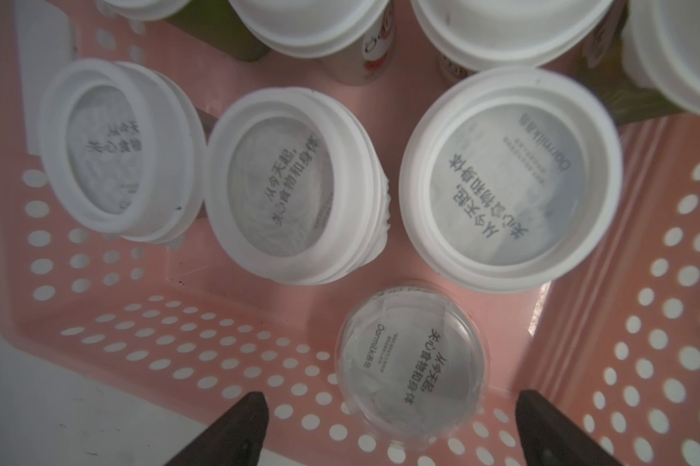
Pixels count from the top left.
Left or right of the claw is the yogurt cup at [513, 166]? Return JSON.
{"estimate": "right"}

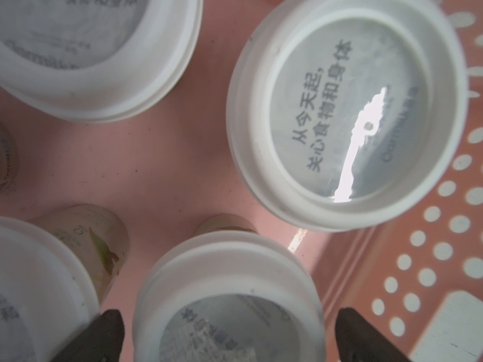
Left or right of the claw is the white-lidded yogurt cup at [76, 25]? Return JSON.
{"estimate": "left"}

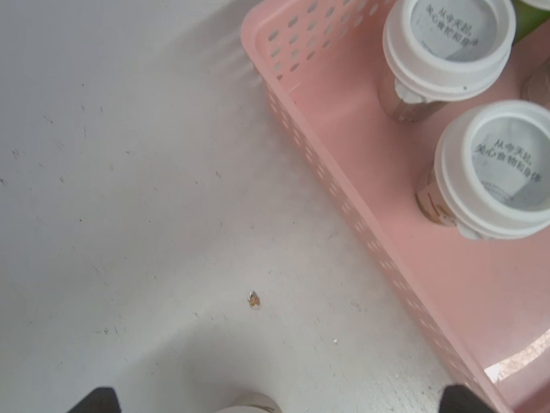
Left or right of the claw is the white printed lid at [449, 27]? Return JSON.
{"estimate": "right"}

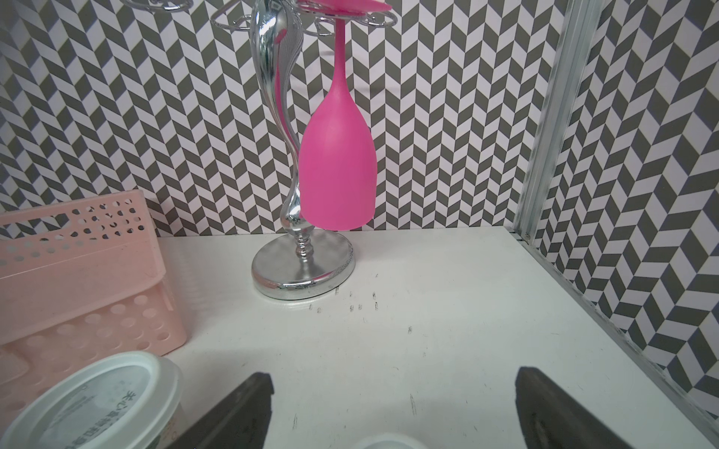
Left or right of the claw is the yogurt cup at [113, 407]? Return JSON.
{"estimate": "left"}

